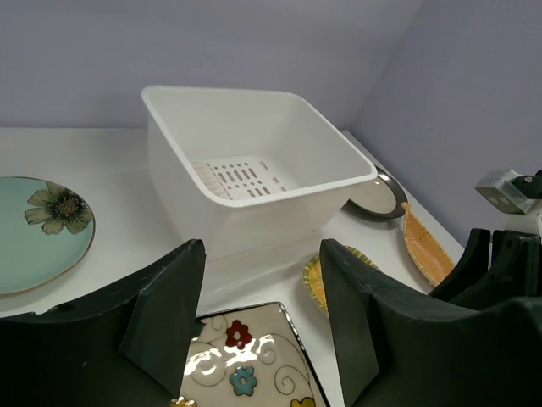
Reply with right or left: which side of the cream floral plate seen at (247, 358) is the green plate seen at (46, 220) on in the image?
left
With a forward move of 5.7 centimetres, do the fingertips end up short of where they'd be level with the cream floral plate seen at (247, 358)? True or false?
false
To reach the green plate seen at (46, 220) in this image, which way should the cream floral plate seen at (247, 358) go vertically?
up
